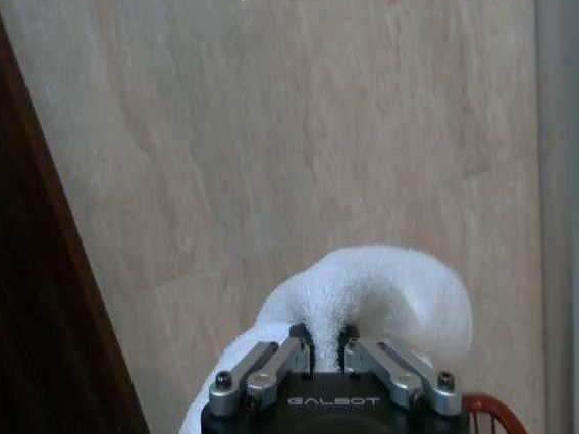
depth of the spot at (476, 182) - 43.2 cm
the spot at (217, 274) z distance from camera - 45.0 cm
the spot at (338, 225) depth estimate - 44.0 cm
